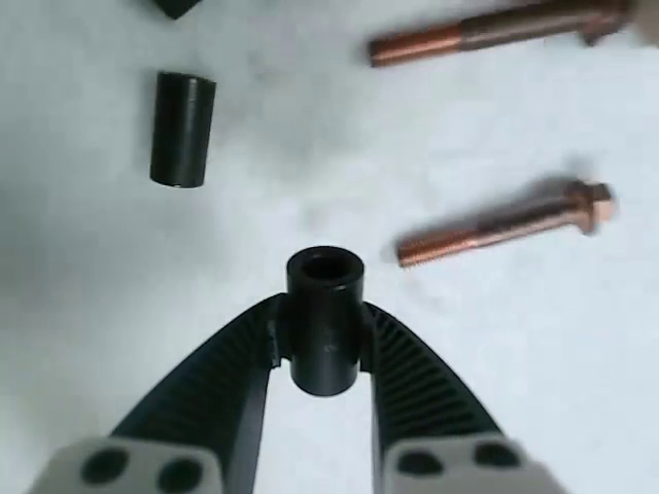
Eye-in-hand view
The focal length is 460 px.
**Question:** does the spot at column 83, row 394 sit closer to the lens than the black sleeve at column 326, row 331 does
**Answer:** no

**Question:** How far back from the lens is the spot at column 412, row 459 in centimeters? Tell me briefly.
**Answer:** I'd say 7.4 cm.

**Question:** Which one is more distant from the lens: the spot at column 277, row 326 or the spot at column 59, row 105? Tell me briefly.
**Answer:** I think the spot at column 59, row 105.

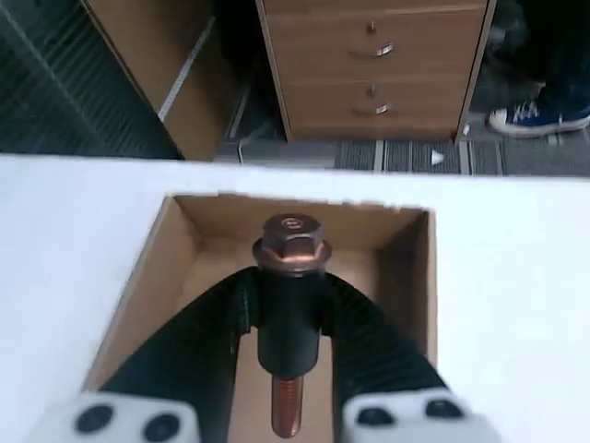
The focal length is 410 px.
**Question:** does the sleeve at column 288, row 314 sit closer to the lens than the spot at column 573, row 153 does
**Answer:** yes

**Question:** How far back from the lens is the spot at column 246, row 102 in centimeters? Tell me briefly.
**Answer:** I'd say 144.5 cm.

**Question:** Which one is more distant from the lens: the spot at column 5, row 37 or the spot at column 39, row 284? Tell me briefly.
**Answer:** I think the spot at column 5, row 37.

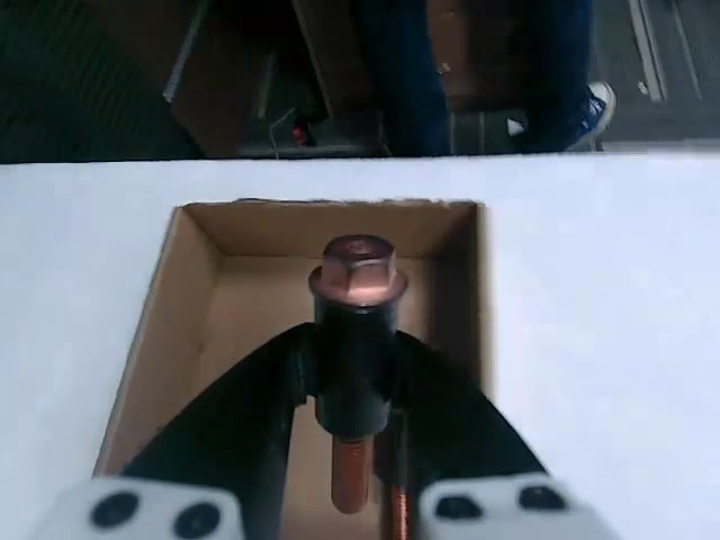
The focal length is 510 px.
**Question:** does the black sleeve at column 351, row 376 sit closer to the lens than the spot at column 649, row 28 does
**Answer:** yes

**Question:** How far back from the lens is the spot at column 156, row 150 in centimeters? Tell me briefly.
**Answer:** I'd say 98.1 cm.

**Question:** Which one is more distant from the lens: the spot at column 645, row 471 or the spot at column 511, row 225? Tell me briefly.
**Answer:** I think the spot at column 511, row 225.

